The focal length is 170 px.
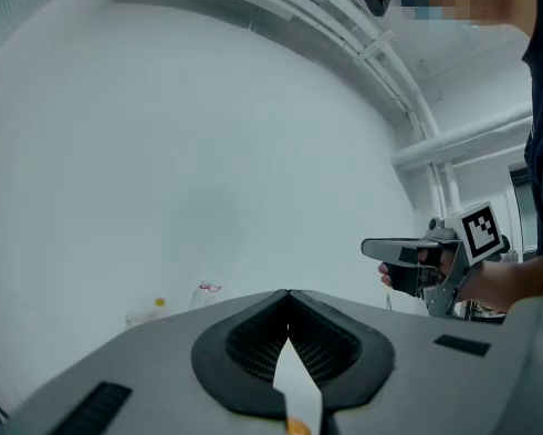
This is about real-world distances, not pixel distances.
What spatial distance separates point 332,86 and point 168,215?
160.8cm

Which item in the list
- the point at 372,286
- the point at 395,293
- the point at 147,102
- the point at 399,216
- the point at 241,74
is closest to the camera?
the point at 147,102

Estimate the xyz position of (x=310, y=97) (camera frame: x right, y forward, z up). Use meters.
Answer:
(0.264, 1.007, 0.856)

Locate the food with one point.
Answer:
(298, 434)

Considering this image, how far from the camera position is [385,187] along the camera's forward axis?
1.321 meters

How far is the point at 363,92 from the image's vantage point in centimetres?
152.1

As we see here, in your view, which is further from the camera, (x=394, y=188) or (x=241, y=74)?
(x=394, y=188)

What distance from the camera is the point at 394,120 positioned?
1.776 m

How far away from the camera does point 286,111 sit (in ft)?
2.876

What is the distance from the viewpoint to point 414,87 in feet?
3.892

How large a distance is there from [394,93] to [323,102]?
1168 millimetres

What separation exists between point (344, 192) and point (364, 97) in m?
1.446

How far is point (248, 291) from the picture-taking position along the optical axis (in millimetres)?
630

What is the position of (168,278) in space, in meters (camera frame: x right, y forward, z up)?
(-0.347, 0.508, -0.206)

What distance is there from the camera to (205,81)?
2.172 ft

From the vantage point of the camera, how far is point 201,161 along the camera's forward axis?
62.0 cm

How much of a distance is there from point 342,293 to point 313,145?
0.898 metres

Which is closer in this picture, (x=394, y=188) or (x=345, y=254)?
(x=345, y=254)
